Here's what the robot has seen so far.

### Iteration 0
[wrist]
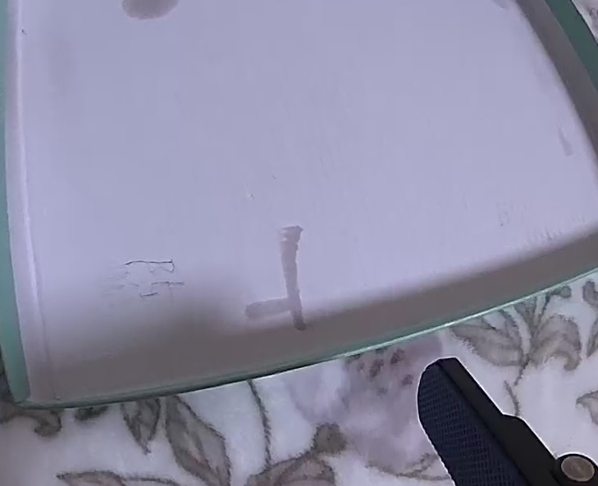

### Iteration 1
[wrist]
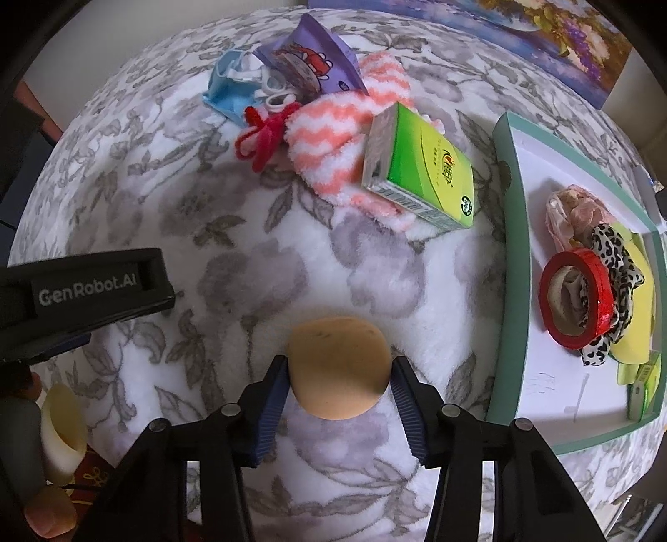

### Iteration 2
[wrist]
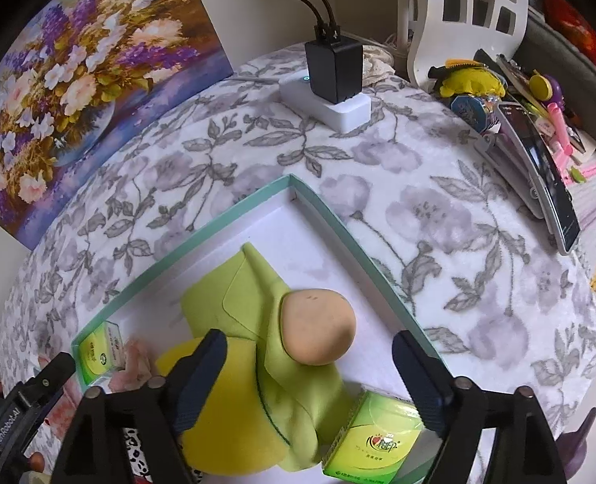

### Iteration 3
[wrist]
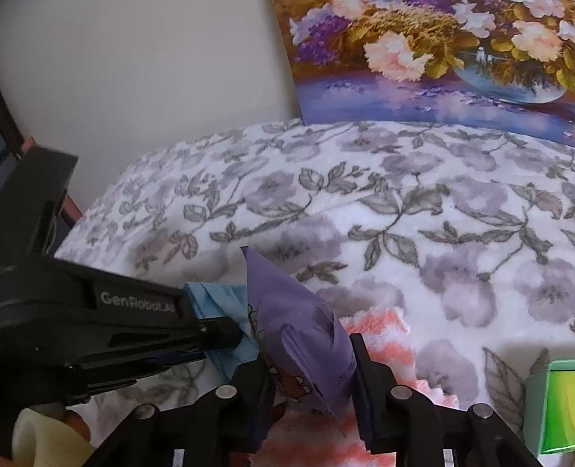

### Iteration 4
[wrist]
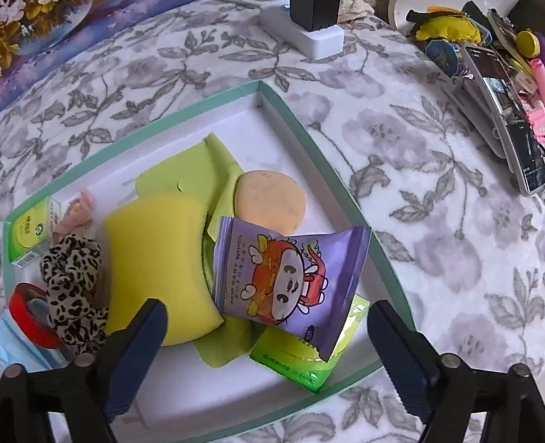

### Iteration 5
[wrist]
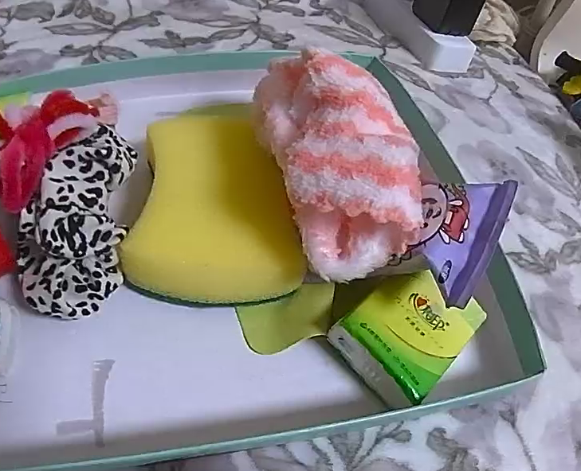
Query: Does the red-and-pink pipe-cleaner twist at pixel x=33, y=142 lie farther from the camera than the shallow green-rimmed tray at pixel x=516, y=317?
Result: no
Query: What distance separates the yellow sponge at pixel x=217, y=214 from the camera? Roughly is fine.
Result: It's about 21 centimetres away.
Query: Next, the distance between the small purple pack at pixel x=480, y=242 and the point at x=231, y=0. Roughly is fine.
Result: 34 centimetres or so.
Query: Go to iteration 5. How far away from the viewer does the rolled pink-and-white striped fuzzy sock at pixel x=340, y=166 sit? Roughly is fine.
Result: Approximately 17 centimetres.
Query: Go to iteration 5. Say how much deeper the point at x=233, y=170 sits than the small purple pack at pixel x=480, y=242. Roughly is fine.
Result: I'd say 4 centimetres.
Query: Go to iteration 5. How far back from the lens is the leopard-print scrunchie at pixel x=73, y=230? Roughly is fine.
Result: About 18 centimetres from the camera.
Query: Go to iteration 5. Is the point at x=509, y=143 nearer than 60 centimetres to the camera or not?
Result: yes
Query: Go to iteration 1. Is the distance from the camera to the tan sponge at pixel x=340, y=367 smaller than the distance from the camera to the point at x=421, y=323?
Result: yes
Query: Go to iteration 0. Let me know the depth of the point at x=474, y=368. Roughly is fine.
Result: About 19 centimetres from the camera.
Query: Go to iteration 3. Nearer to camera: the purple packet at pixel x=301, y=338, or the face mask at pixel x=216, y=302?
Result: The closer one is the purple packet.
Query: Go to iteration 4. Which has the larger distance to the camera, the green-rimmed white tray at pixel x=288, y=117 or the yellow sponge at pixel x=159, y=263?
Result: The green-rimmed white tray, by depth.
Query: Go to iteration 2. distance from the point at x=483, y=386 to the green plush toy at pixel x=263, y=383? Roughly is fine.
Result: Roughly 16 centimetres in a straight line.
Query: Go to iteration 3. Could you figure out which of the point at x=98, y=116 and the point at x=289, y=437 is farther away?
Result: My answer is the point at x=98, y=116.
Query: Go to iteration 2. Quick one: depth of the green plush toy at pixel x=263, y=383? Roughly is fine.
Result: Maybe 14 centimetres.
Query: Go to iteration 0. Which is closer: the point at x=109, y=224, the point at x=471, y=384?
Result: The point at x=471, y=384 is in front.
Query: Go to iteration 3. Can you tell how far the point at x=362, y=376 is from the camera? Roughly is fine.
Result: Estimated at 8 centimetres.
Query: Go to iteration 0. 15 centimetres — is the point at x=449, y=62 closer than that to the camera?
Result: no
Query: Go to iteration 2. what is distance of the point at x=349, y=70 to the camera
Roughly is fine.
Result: Depth: 19 centimetres.
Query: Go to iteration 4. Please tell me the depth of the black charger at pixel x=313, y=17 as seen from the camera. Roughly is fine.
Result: Around 23 centimetres.
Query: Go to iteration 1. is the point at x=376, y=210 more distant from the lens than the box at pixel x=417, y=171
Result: yes
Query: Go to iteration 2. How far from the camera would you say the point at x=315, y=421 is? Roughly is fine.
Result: It's roughly 13 centimetres from the lens.
